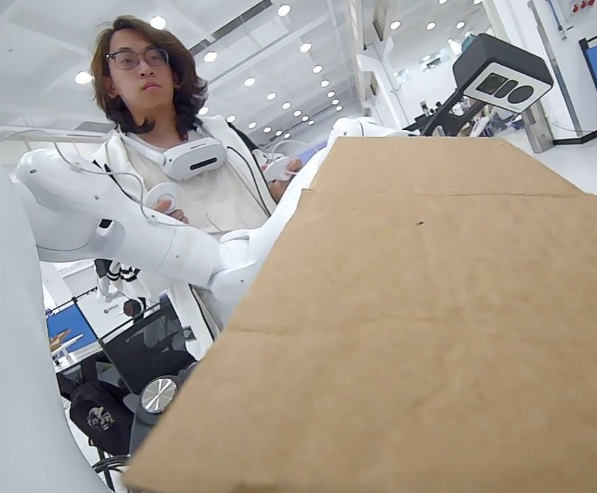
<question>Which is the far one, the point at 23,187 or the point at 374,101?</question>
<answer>point at 374,101</answer>
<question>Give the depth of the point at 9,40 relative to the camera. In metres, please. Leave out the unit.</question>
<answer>3.22</answer>
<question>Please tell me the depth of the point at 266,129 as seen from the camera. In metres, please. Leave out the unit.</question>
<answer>5.36</answer>
